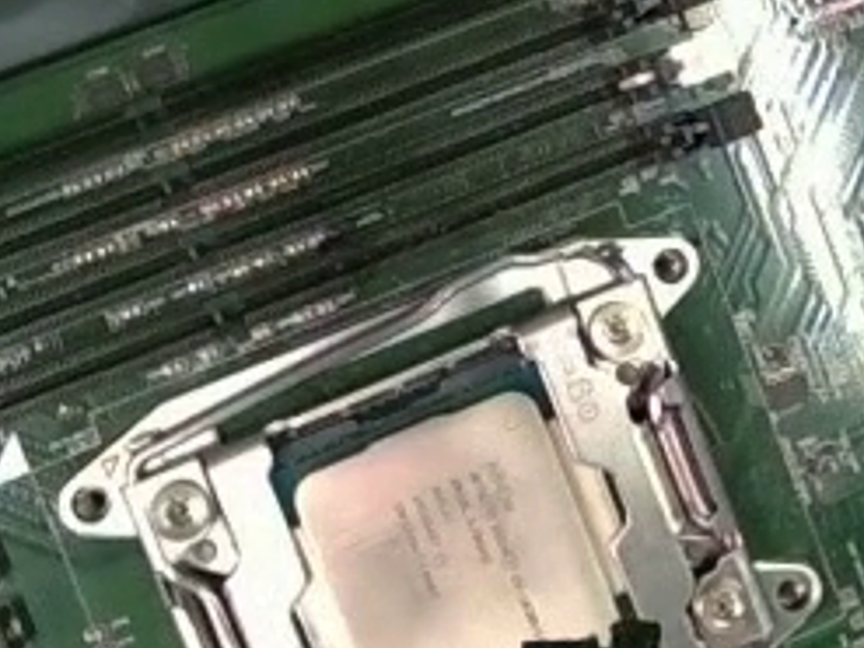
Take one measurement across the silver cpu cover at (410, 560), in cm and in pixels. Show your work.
Physical size ≈ 8.2 cm
Edges: (190, 645), (703, 449)
Size in the image = √((703 - 190)² + (645 - 449)²) = 549 px
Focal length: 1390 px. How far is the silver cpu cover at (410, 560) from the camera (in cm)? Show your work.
Distance = focal length × physical size / size in the image = 1390 × 8.2 / 549 = 20.8 cm
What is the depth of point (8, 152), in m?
0.202
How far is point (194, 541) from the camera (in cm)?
20.2
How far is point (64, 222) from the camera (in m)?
0.203
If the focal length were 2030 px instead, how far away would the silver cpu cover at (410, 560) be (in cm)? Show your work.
Distance = focal length × physical size / size in the image = 2030 × 8.2 / 549 = 30.3 cm
